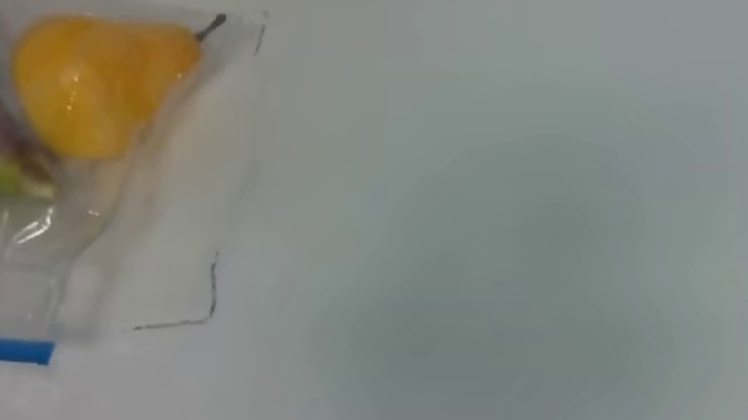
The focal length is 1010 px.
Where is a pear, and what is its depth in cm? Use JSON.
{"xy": [93, 85], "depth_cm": 50.8}
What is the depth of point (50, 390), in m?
0.440
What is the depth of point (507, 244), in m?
0.484
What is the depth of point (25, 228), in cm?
49.9
